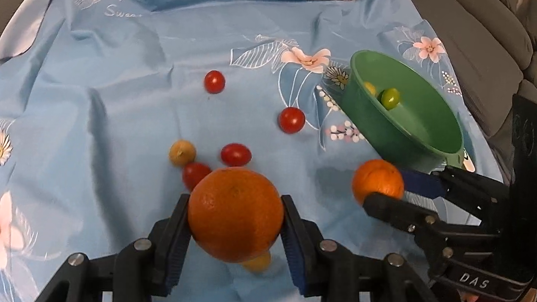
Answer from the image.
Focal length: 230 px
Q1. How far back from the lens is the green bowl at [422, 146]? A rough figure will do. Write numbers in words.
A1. Seven inches

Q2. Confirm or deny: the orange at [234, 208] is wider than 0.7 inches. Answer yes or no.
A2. Yes

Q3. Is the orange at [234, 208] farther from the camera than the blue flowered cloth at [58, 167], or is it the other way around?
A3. The blue flowered cloth

